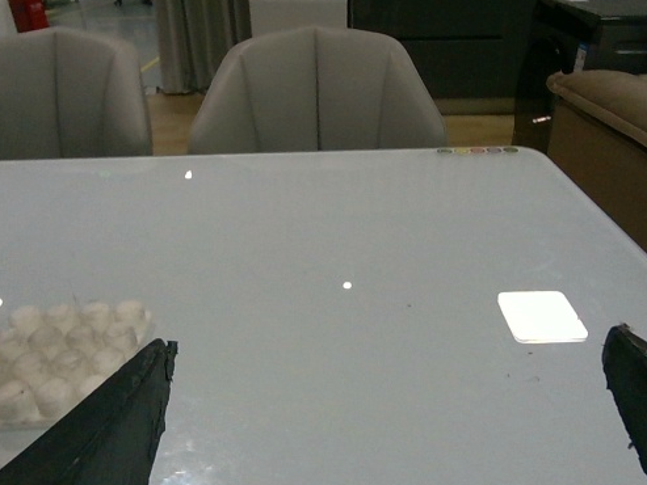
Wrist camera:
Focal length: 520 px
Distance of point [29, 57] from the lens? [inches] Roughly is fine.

Approx. 38 in

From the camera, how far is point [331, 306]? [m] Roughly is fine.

Approx. 0.53 m

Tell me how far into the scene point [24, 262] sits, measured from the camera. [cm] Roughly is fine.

Approx. 61 cm

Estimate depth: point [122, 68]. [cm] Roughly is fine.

Approx. 96 cm

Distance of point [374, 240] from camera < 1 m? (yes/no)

Yes

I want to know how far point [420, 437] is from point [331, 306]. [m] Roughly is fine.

Approx. 0.17 m

